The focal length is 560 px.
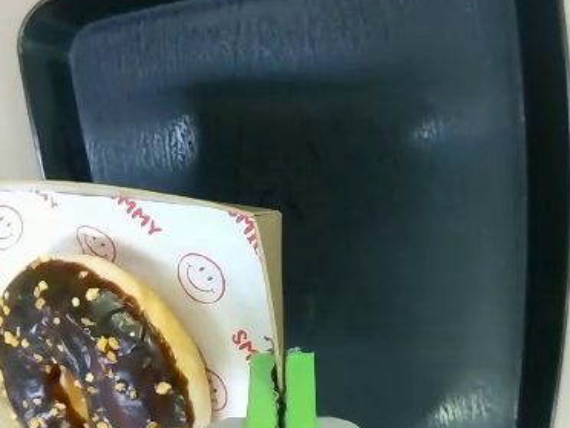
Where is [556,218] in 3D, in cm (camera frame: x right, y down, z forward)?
(14.4, 0.1, 26.9)

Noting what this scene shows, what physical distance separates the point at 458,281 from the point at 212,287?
196 millimetres

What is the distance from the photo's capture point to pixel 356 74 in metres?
0.283

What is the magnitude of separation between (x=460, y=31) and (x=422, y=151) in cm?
6.7

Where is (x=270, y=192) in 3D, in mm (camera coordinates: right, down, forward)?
(-8, -12, 308)

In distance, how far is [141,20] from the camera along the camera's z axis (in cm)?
29.0

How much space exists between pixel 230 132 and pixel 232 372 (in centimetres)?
16.9

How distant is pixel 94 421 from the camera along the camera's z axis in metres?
0.162

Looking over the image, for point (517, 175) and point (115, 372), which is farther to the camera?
point (517, 175)

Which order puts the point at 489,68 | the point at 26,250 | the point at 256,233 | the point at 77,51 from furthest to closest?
the point at 77,51 → the point at 489,68 → the point at 26,250 → the point at 256,233

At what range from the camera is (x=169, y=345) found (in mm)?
150

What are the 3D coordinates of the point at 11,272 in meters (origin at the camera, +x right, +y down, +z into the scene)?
(-0.093, 0.019, 0.172)

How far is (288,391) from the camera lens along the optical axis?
0.417 feet

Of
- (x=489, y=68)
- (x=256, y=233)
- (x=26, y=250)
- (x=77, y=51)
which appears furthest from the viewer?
(x=77, y=51)

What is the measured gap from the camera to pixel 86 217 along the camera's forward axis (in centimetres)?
15.7

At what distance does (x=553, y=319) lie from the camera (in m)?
0.283

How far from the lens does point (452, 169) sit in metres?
0.289

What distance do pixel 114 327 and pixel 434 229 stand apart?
20.0 centimetres

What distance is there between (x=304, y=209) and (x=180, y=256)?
0.532 feet

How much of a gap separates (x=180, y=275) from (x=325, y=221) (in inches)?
6.46

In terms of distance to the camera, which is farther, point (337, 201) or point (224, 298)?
point (337, 201)

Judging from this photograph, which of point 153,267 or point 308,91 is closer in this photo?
point 153,267

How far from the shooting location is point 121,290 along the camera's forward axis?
0.152 m
